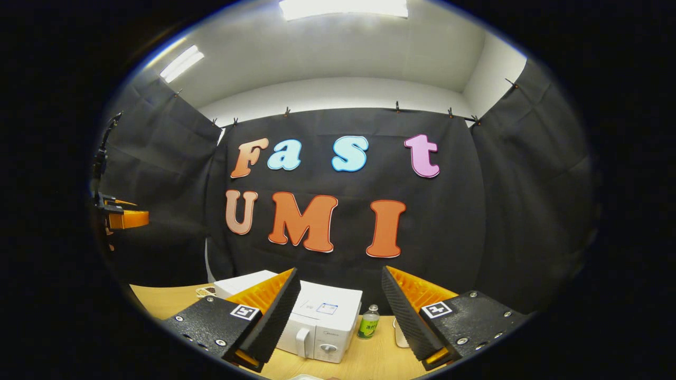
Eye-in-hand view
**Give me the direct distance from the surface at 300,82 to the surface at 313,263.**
It's about 2.365 m.

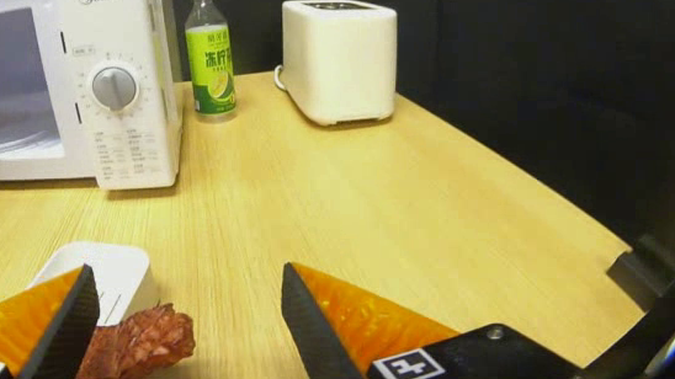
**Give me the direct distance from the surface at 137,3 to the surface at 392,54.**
It's about 0.321 m.

